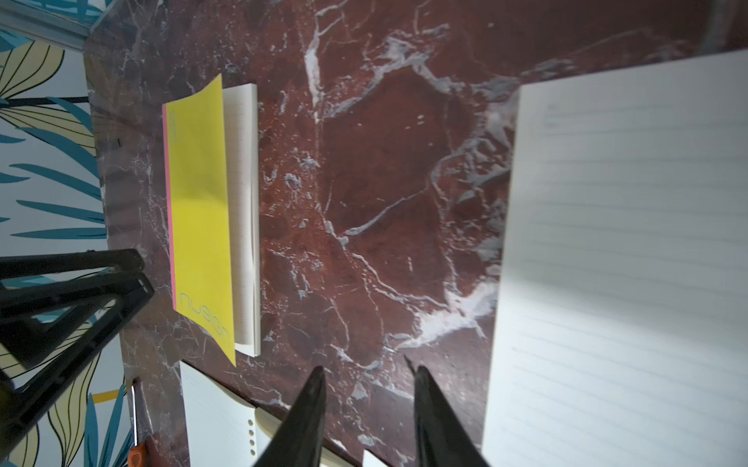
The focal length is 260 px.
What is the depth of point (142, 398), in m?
0.413
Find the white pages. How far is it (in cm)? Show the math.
Pixel: (244, 201)
Endpoints: (239, 86), (247, 355)
Size in the image = sqrt((247 - 239)**2 + (355 - 86)**2) = 269 px
Actual size ~ 21.8 cm
Depth = focal length * actual size / size in the image = 260 * 21.8 / 269 = 21.1 cm
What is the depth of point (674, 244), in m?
0.093
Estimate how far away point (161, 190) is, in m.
0.308
